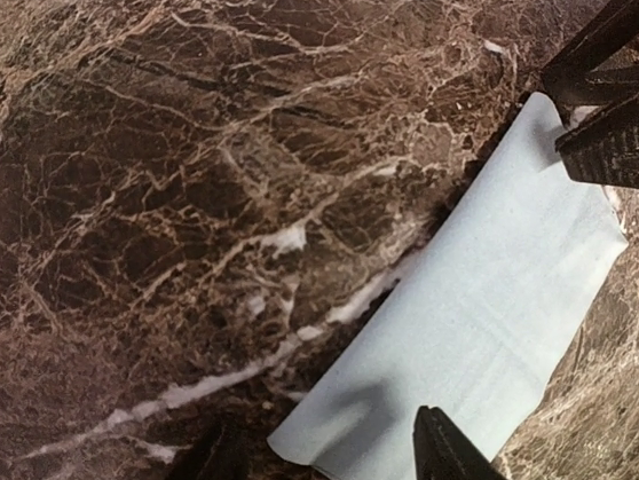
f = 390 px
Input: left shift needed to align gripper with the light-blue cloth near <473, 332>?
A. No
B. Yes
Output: A
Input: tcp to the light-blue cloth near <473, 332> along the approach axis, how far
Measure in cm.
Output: 2.4 centimetres.
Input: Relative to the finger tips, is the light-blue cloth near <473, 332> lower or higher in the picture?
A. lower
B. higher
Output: B
